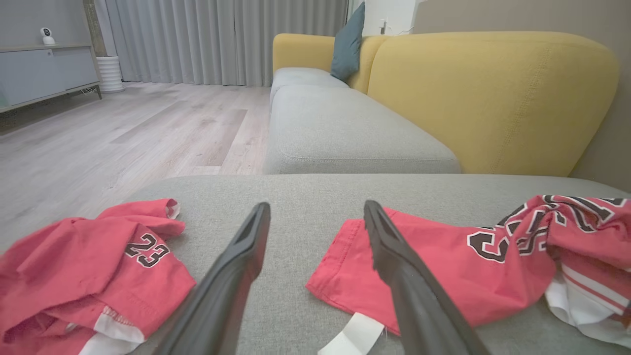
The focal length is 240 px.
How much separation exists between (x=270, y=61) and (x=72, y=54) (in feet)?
7.081

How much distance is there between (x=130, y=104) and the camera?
7.371 ft

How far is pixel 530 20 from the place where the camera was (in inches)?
31.89

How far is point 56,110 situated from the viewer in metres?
1.937

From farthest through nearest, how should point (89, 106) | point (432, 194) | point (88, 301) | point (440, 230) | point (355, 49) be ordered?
1. point (89, 106)
2. point (355, 49)
3. point (432, 194)
4. point (440, 230)
5. point (88, 301)

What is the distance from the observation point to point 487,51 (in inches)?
26.50

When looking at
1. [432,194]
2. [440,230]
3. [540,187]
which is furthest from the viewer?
[540,187]

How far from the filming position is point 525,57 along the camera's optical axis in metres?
0.567

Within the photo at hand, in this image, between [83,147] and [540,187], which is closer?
[540,187]

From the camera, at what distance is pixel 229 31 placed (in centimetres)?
313.7

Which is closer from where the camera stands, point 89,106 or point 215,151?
point 215,151

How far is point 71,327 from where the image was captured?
16.5cm

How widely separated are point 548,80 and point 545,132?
0.431 feet

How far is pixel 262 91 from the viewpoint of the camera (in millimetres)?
3166

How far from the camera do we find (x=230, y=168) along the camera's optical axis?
1.252 m

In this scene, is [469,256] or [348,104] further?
[348,104]

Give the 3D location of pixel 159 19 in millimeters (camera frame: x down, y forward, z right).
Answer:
(-2145, 2947, -1984)

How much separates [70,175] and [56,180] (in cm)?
6.0

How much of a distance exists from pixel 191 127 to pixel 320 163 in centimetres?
151.6

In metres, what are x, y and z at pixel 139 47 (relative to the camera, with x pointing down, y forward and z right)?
(-1.865, 3.069, -2.329)

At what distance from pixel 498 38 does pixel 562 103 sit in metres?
0.257

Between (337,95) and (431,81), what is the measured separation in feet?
1.496

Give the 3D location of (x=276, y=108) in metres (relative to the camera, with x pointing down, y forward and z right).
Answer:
(-0.353, 1.069, -0.172)
